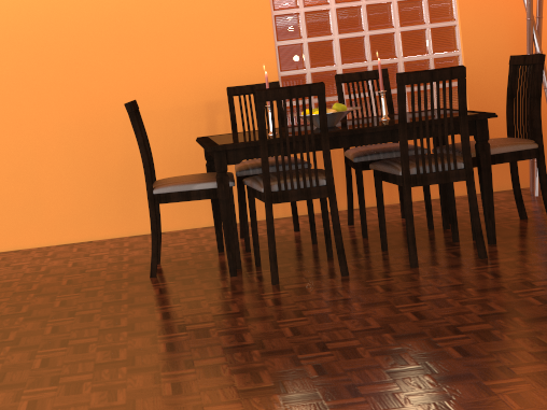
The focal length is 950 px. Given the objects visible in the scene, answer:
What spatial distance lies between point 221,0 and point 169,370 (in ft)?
9.68

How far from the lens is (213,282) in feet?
13.5

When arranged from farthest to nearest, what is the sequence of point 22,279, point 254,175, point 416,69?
point 416,69
point 22,279
point 254,175

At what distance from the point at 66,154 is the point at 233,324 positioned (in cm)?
232

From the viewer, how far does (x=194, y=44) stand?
5400 mm

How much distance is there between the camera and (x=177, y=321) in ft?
11.6

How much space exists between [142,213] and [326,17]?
1.55 metres

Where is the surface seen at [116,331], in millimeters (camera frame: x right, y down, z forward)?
(-567, 459, 3459)

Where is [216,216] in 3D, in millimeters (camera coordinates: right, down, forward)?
(-279, 58, 4718)

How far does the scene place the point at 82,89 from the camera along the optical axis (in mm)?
5340

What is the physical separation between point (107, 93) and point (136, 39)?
350mm

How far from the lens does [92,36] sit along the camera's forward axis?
5.31 m

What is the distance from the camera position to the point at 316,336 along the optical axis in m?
3.19

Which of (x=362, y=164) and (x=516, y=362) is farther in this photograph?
(x=362, y=164)

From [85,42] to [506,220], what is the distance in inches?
96.5

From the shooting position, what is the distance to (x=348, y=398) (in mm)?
2600

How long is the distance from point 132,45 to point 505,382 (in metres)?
3.35

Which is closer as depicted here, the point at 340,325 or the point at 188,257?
the point at 340,325

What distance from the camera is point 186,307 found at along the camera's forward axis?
3.73m

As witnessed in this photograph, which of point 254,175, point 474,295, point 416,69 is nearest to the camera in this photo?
point 474,295

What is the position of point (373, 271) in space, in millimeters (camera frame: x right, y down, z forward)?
(403, 270, 4030)

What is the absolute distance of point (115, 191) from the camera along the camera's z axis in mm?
5445

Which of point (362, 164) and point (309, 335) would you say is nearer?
point (309, 335)
